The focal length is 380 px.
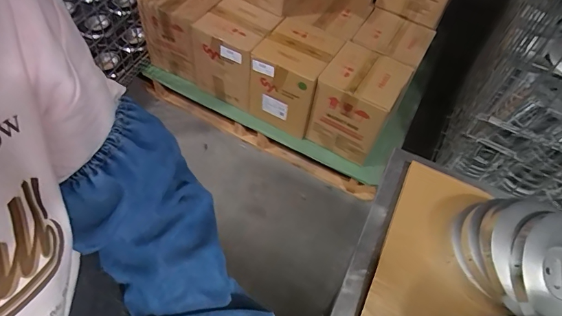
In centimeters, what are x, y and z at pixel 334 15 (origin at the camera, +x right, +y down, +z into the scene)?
(17.5, -47.0, 125.8)

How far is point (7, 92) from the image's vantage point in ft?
0.62

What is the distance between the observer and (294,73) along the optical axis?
111.1 cm

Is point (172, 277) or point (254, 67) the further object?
point (254, 67)

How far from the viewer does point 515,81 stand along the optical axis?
106.9 centimetres

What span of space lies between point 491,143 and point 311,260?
609 millimetres

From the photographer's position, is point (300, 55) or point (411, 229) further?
point (300, 55)

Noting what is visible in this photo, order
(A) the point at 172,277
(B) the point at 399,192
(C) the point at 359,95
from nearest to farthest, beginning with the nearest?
(A) the point at 172,277
(B) the point at 399,192
(C) the point at 359,95

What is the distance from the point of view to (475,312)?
0.43 m

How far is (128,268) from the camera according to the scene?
333 mm

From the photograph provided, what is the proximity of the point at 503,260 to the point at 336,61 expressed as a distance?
84.8 cm

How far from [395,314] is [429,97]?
120.6 cm

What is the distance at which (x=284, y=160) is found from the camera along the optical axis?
1.38m

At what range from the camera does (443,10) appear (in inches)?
48.34

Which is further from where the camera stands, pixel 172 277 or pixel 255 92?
pixel 255 92

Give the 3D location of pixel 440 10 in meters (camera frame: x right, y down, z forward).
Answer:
(0.518, -0.480, 1.244)

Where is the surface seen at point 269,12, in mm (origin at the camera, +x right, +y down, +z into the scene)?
(-36, -466, 1219)

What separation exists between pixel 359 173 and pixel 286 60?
0.43 metres

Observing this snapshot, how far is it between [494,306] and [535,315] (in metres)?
0.05

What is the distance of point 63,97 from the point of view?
0.713ft

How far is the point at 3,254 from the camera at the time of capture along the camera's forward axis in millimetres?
200

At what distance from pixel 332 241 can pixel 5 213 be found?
108.2 centimetres

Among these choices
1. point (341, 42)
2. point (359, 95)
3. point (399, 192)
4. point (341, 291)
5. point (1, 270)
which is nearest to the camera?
point (1, 270)
